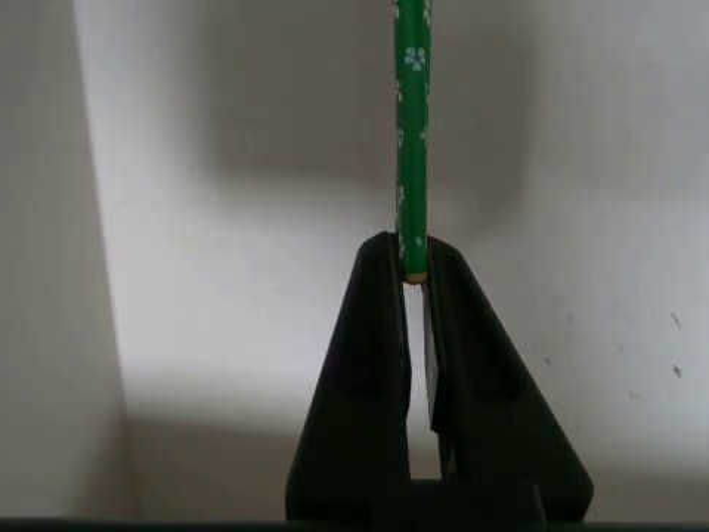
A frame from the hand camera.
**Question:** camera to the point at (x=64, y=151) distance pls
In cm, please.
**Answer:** 14.0 cm

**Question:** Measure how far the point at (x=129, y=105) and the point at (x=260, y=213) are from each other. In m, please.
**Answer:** 0.050 m

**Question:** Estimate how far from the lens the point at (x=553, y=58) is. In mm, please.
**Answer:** 135 mm

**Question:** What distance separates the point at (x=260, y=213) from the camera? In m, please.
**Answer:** 0.159 m

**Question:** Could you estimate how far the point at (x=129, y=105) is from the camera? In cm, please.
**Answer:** 14.8 cm

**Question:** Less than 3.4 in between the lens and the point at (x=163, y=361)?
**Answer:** No

